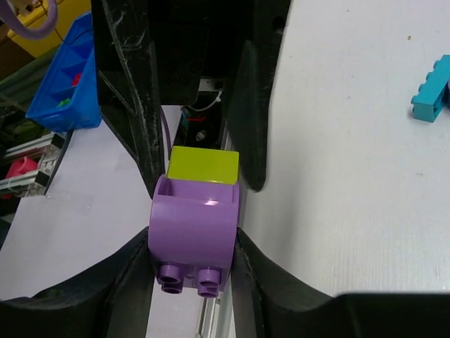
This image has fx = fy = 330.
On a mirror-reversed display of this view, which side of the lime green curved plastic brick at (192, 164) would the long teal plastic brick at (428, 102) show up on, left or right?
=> left
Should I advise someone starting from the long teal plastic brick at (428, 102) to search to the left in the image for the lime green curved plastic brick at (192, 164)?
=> yes
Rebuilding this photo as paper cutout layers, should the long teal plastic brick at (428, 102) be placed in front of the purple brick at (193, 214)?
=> no
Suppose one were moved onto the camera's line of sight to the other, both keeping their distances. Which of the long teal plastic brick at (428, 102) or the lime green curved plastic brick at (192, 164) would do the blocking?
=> the lime green curved plastic brick
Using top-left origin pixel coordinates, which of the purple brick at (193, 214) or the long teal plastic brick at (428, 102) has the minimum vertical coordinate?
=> the long teal plastic brick
